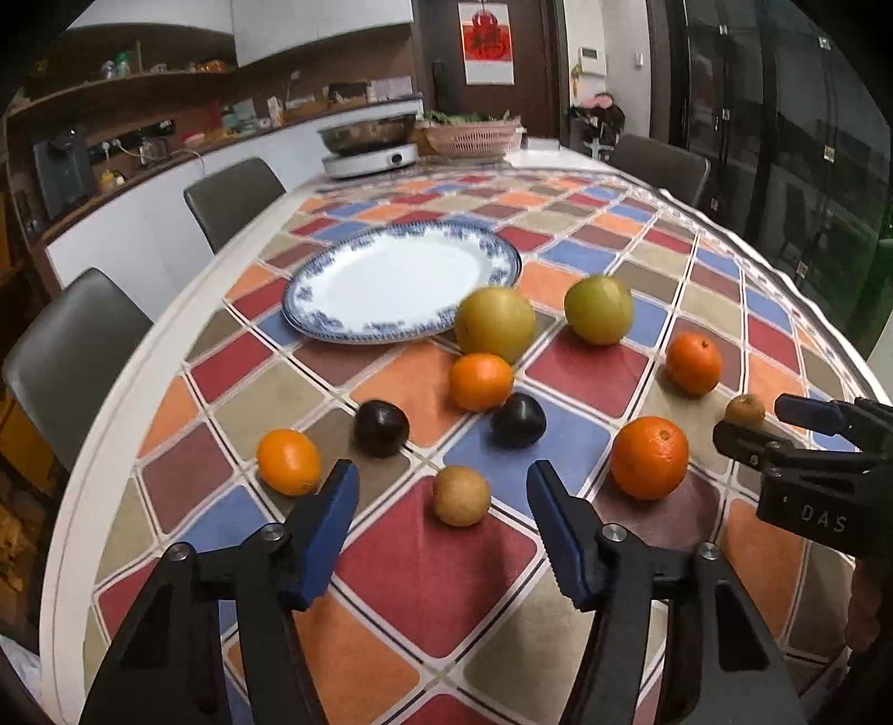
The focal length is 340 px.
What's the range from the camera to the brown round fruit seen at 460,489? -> 14 centimetres
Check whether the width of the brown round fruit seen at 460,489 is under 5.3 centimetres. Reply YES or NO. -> YES
